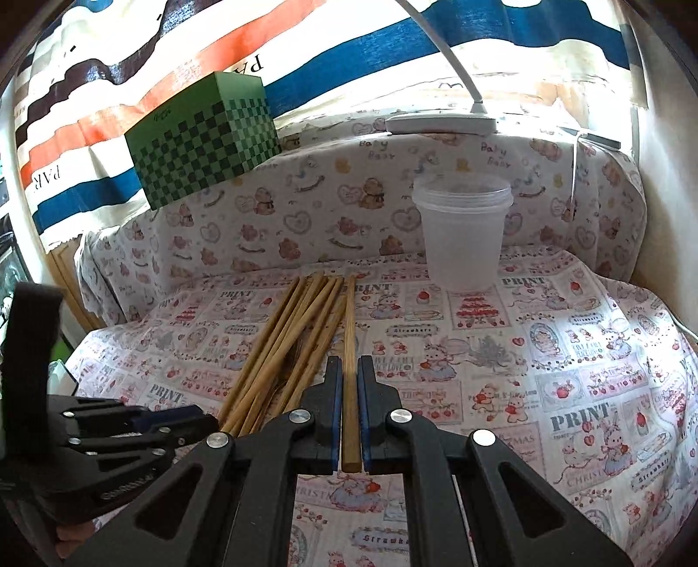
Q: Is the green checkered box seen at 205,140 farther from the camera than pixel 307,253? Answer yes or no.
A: No
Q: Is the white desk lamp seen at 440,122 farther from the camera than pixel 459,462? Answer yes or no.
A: Yes
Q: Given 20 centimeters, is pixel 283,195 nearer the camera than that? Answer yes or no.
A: No
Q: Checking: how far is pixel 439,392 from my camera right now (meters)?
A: Depth: 0.169 meters.
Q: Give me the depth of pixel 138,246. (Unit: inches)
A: Approximately 14.3 inches.
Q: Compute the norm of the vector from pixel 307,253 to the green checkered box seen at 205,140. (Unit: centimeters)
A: It's about 19.5 centimeters.
